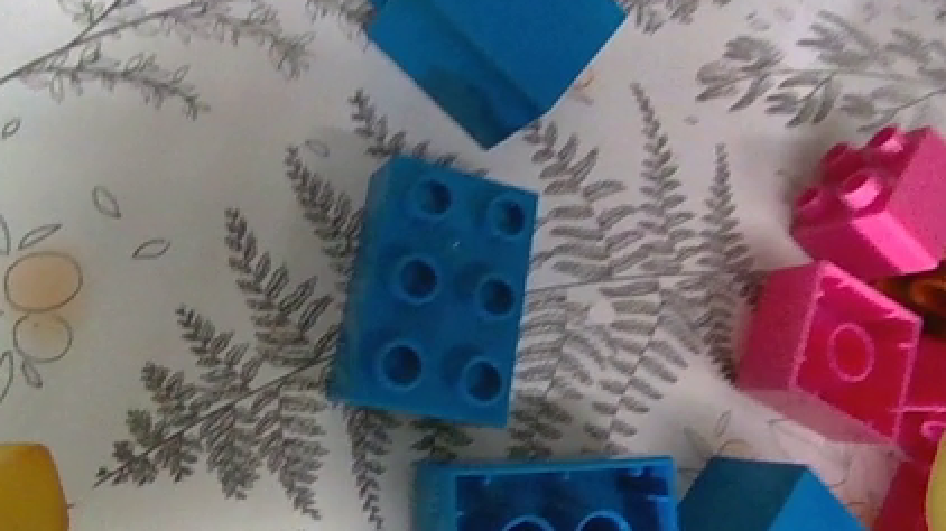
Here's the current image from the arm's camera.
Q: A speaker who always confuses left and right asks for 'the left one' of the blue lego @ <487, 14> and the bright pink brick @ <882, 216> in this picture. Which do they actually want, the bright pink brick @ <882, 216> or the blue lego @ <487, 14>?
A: the bright pink brick
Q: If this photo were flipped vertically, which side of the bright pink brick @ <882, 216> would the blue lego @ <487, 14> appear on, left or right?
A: left
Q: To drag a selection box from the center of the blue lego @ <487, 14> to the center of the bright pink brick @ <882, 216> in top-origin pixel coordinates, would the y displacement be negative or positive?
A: positive
